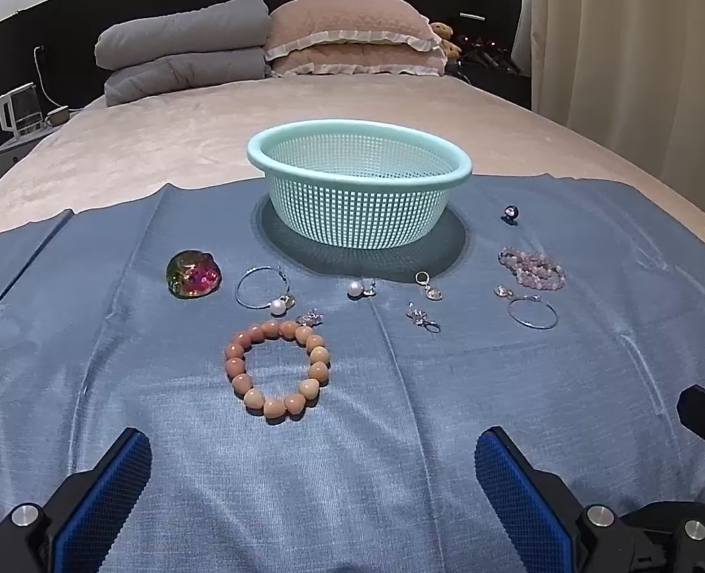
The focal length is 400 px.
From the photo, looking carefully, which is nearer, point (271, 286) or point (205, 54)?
point (271, 286)

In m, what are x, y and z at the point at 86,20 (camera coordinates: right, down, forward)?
(-1.125, -1.235, 1.196)

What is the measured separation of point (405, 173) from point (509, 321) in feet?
0.732

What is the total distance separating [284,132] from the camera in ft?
1.324

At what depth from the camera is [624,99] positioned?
111.0cm

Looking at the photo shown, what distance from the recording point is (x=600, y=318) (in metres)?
0.302

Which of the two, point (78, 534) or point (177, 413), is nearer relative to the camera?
point (78, 534)

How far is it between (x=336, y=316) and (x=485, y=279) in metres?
0.144

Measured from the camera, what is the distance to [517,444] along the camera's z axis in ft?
0.693

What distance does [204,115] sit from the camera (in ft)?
2.593

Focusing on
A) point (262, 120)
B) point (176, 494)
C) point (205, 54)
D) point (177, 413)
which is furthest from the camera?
point (205, 54)

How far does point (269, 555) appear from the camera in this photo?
0.158 meters

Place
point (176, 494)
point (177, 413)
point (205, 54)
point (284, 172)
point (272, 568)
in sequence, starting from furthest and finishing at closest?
point (205, 54), point (284, 172), point (177, 413), point (176, 494), point (272, 568)

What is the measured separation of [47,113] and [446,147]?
1843 millimetres

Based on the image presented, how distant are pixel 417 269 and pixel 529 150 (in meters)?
0.471

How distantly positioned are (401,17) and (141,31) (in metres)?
0.955

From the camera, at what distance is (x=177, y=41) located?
3.618 ft

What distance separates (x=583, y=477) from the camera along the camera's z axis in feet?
0.631

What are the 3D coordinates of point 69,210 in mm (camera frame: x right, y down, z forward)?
(-363, -108, 421)

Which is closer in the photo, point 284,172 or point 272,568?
point 272,568

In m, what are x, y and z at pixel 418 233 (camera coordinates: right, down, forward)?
(0.059, -0.047, 0.351)

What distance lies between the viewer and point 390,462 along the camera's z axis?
0.201 m

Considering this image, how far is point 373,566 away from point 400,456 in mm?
63
